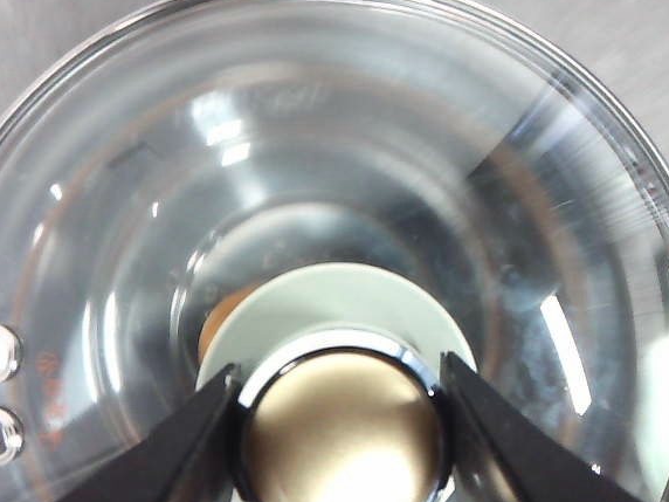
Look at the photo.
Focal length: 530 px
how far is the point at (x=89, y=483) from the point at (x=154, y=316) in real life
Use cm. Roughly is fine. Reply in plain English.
About 19 centimeters apart.
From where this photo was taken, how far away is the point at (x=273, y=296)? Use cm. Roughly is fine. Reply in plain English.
I'd say 12 centimeters.
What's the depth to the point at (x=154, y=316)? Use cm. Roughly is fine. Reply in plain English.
I'd say 25 centimeters.
